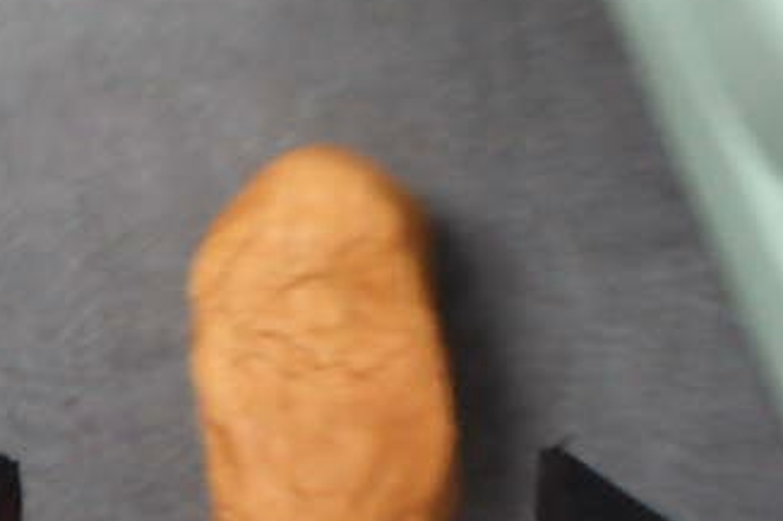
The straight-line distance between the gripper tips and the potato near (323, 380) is 0.081 meters.
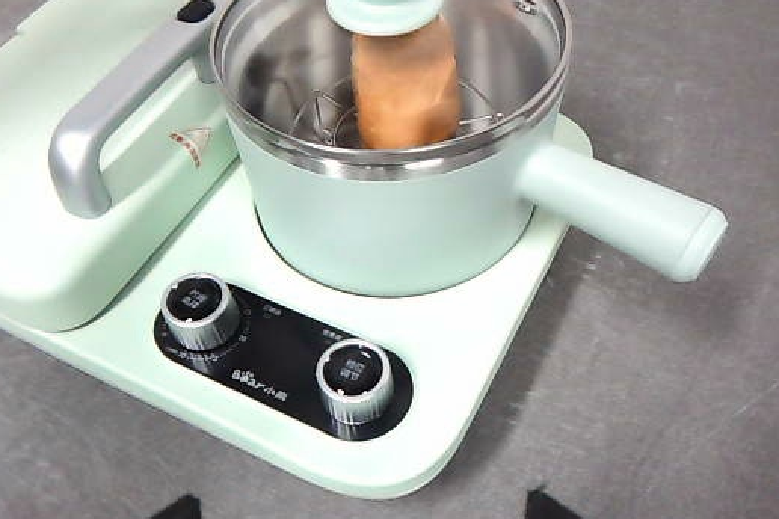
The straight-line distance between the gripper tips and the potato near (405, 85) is 0.227 meters.
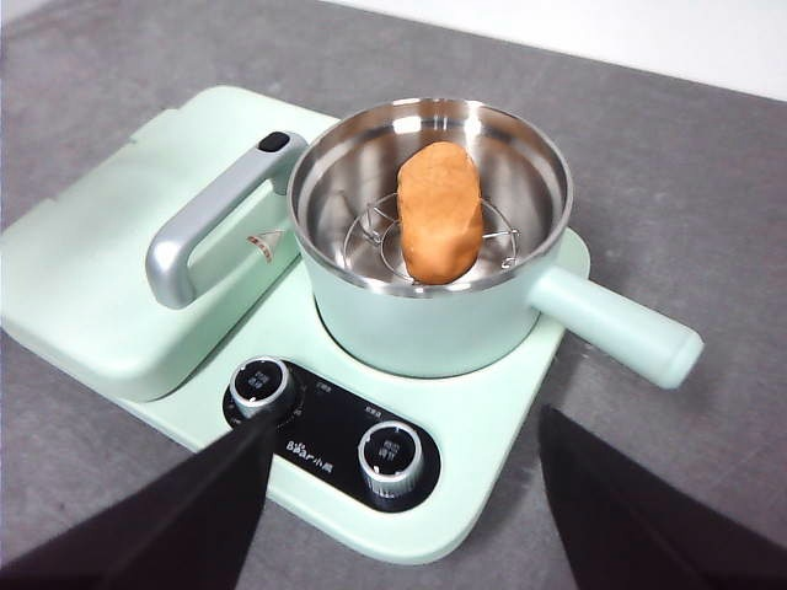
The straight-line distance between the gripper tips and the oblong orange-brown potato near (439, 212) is 0.190 meters.
